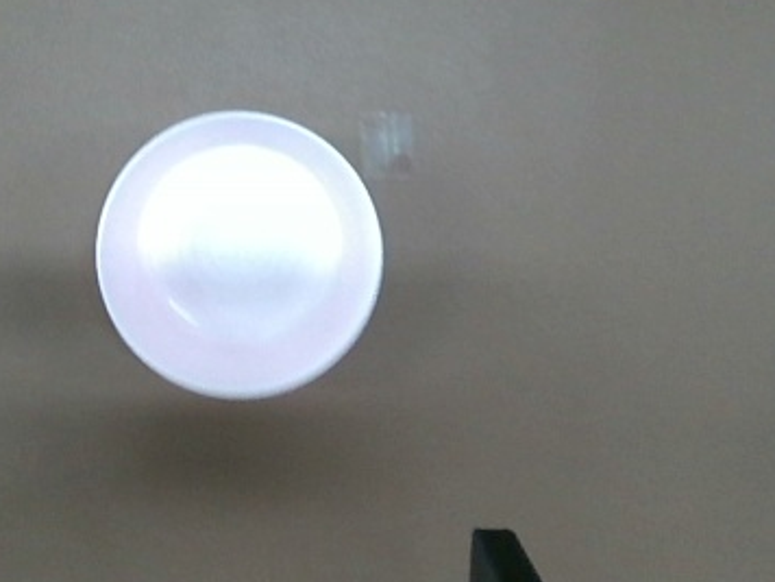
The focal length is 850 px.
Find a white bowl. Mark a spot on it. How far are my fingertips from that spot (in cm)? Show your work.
Where the fingertips would meet: at (225, 544), depth ~ 16.4 cm
White bowl: at (240, 243), depth ~ 39.2 cm
Ahead = object depth - fingertip depth = 39.2 - 16.4 = 22.8 cm
Right of the fingertips ~ -0.7 cm
Down from the fingertips ~ -5.4 cm
Total distance = sqrt(ahead**2 + right**2 + down**2) = sqrt(22.8**2 + (-0.7)**2 + (-5.4)**2) = 23.4 cm
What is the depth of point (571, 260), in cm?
40.4
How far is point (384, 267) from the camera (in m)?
0.400
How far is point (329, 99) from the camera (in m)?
0.391
